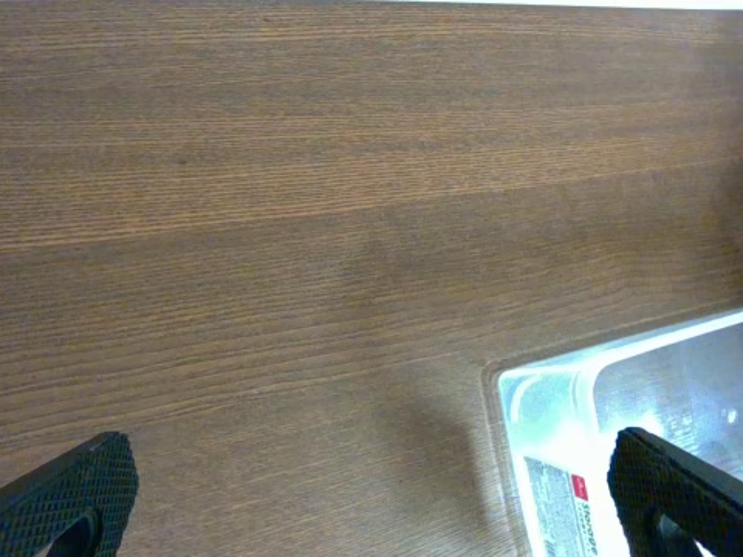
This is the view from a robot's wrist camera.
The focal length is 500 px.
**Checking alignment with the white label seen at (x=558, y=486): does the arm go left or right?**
I'd say right.

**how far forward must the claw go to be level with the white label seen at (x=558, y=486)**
Estimated 13.4 cm.

